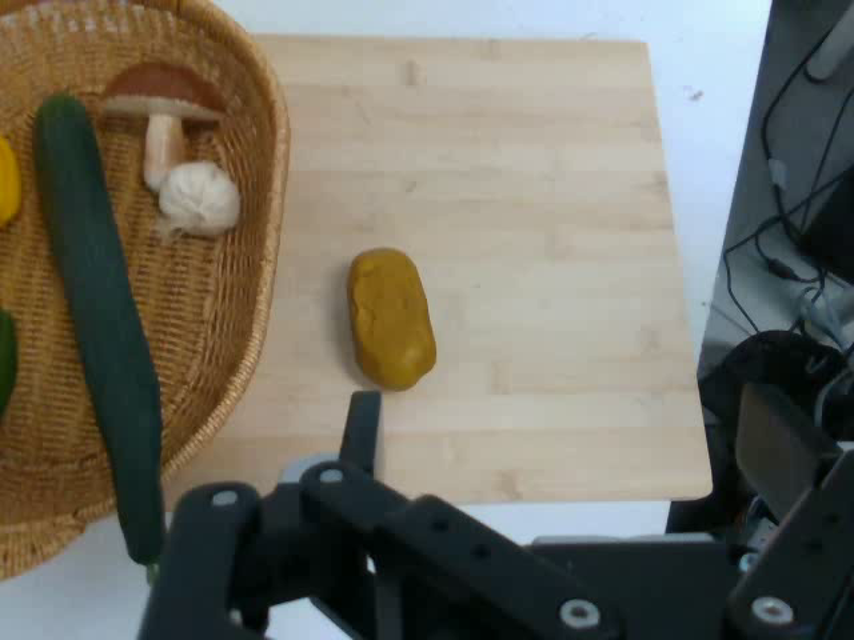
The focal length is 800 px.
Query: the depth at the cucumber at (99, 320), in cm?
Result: Roughly 45.9 centimetres.
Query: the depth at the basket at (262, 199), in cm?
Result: Roughly 53.2 centimetres.
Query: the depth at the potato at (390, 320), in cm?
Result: Roughly 49.3 centimetres.
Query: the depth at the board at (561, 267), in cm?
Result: Roughly 56.9 centimetres.
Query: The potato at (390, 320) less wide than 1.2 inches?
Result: No.
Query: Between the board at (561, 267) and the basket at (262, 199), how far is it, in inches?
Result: Roughly 8.3 inches.
